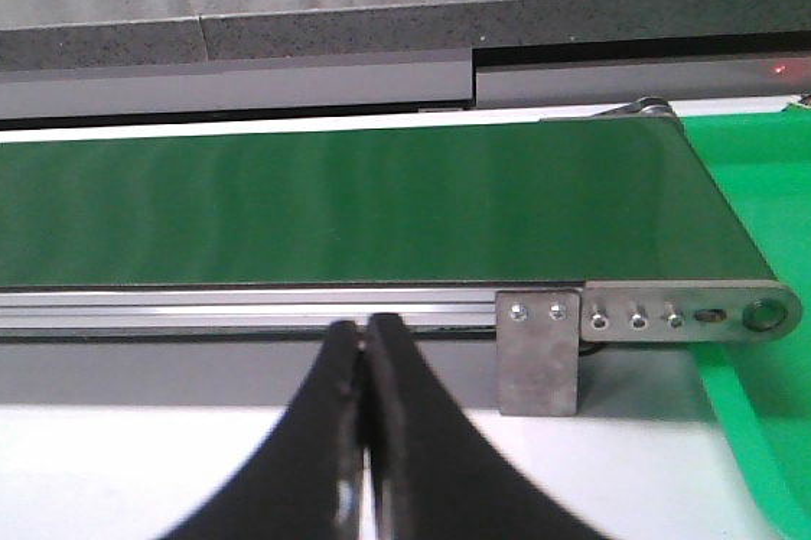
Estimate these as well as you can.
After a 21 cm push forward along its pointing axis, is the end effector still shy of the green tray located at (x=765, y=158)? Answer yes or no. Yes.
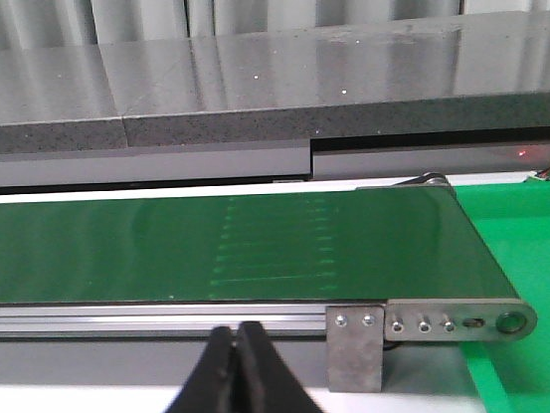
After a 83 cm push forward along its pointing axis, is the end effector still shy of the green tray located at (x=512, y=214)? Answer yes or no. No.
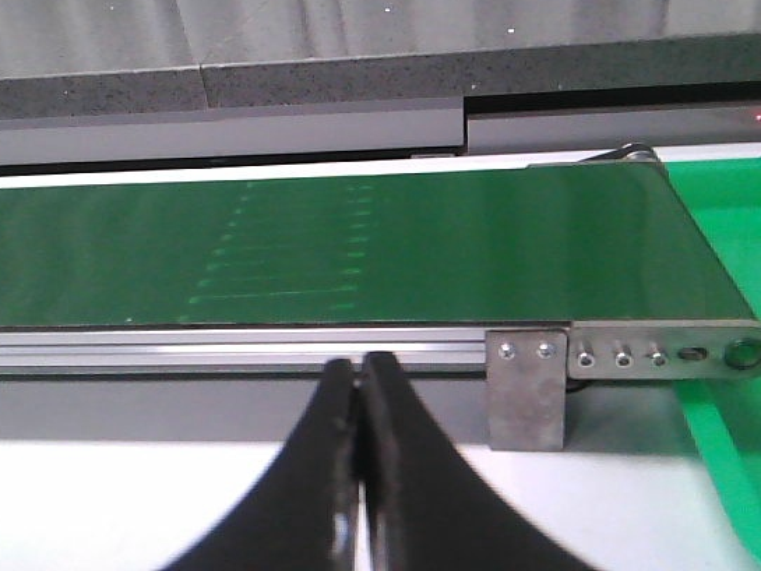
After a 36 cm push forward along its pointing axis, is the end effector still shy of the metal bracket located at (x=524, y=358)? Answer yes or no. No.
